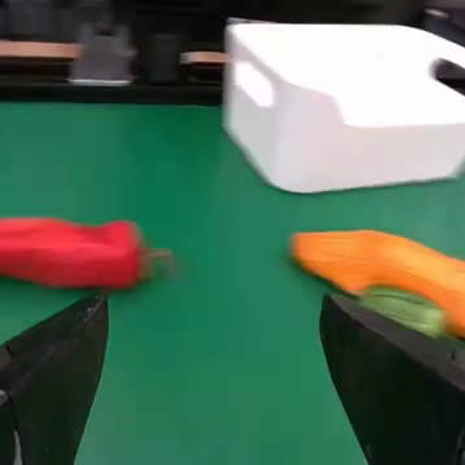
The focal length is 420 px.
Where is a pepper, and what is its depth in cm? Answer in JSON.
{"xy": [22, 252], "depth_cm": 20.3}
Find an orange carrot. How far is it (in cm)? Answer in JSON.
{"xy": [423, 278], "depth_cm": 21.4}
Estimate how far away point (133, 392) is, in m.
0.18
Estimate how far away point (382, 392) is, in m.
0.08
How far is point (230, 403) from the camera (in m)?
0.18
